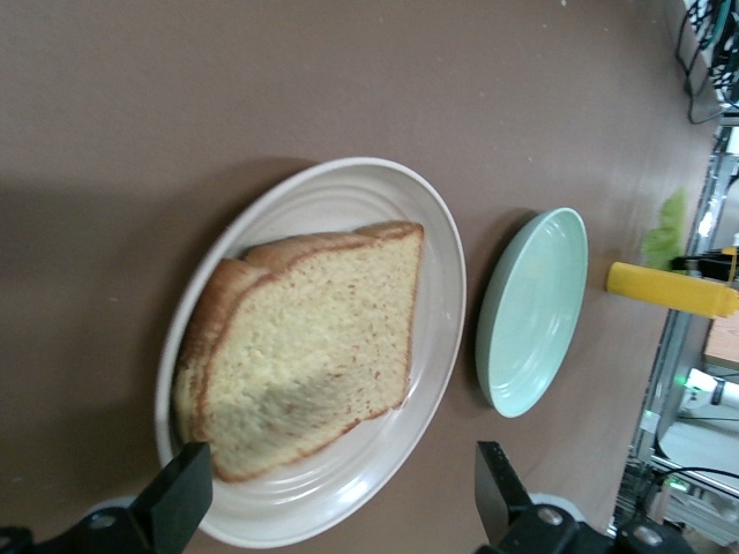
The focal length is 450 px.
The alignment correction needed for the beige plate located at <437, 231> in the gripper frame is 4.8 centimetres to the right and 8.3 centimetres up.
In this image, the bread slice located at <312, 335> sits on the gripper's left.
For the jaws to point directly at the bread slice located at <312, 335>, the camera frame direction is up.
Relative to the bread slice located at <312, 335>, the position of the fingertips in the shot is lower.
